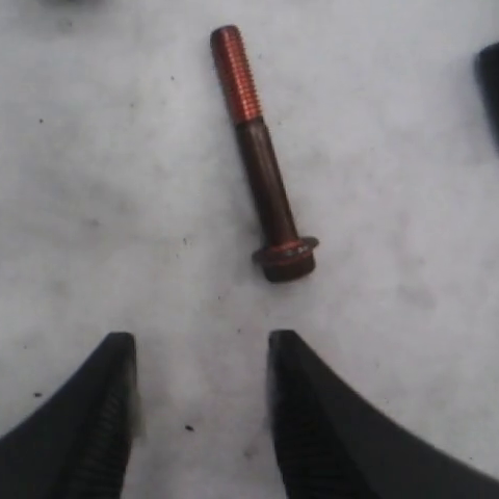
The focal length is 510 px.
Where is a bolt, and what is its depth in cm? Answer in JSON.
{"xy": [286, 259], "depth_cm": 14.6}
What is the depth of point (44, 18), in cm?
14.4
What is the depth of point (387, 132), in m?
0.16
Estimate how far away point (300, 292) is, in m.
0.16
